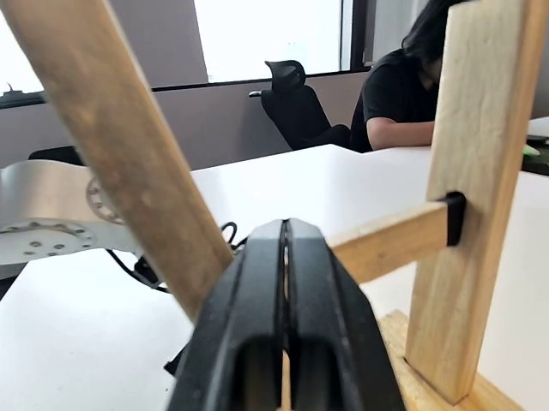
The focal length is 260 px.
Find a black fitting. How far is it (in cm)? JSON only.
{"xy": [456, 201], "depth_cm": 12.1}
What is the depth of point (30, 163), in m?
0.172
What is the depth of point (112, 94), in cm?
7.3
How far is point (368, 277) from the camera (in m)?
0.116
